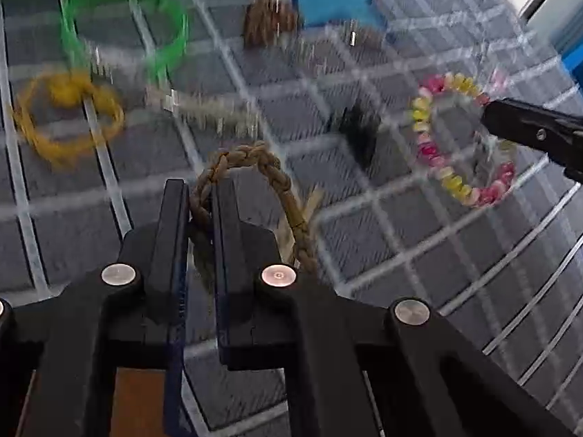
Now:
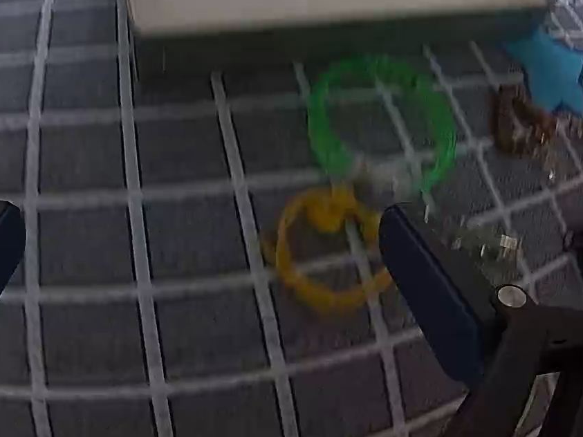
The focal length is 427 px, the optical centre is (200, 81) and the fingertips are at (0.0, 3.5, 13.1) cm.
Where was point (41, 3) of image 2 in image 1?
out of view
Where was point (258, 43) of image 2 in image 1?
out of view
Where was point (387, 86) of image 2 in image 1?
[139, 1]
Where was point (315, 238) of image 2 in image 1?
[54, 109]
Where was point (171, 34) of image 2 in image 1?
out of view
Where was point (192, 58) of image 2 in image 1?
out of view
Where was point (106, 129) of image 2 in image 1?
out of view
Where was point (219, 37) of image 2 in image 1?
out of view
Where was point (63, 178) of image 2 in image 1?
out of view
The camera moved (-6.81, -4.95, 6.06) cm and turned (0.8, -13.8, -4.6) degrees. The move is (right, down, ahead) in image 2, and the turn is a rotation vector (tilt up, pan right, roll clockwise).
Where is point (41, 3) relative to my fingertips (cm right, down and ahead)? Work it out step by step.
In image 1: out of view, so can't triangulate
Depth ≈ 22.9 cm
Right of the camera ≈ -9.1 cm
Down from the camera ≈ -4.5 cm
From the fingertips = (right, down, depth) - fingertips = (-9.1, -4.5, 22.9) - (0.0, 3.5, 13.1) = (-9.1, -8.0, 9.8) cm
Between the fingers? no
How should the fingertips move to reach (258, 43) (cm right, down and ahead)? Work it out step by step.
In image 1: out of view, so can't triangulate
Depth ≈ 18.9 cm
Right of the camera = (x - centre x) * depth / focal length = (258 - 200) * 18.9 / 427 = 2.6 cm
Down from the camera = (y - centre y) * depth / focal length = (43 - 81) * 18.9 / 427 = -1.7 cm
From the fingertips = (right, down, depth) - fingertips = (2.6, -1.7, 18.9) - (0.0, 3.5, 13.1) = (2.6, -5.2, 5.8) cm
Between the fingers? no
